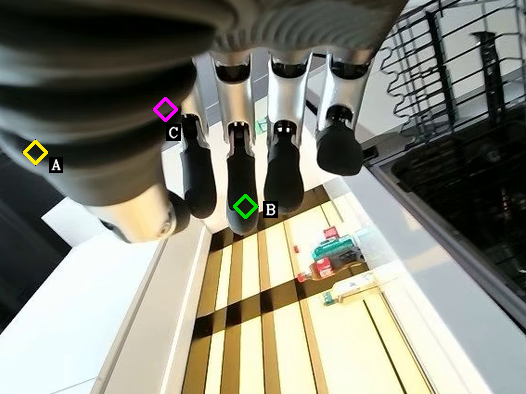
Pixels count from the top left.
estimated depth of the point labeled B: 138mm
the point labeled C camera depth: 61mm
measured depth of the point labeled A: 54mm
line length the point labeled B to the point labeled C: 81mm
